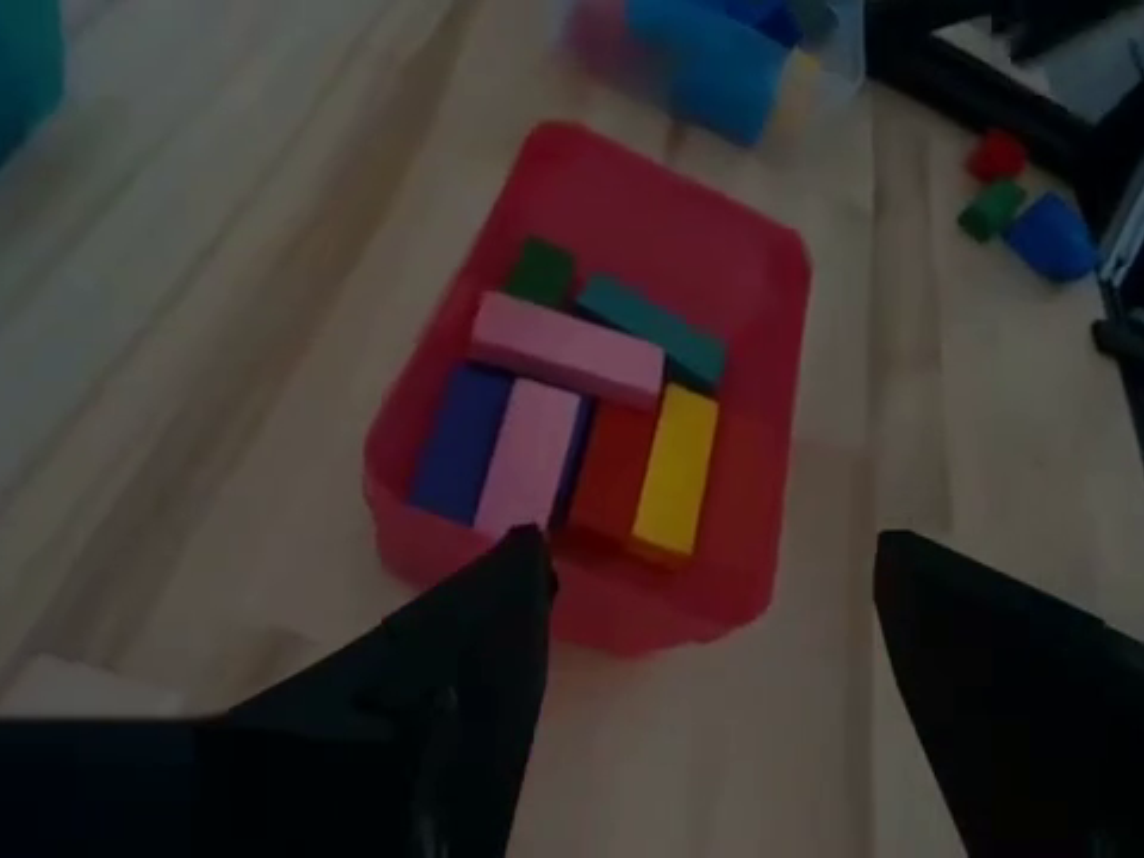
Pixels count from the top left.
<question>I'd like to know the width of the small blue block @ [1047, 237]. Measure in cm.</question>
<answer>Approximately 4.2cm.</answer>
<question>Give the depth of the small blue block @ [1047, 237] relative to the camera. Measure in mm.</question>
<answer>Approximately 519mm.</answer>
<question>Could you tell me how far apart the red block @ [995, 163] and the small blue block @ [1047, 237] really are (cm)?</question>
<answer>Approximately 7.8cm.</answer>
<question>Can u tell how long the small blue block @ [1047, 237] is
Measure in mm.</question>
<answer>Approximately 60mm.</answer>
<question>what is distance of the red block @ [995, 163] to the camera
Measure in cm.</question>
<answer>Approximately 55.9cm.</answer>
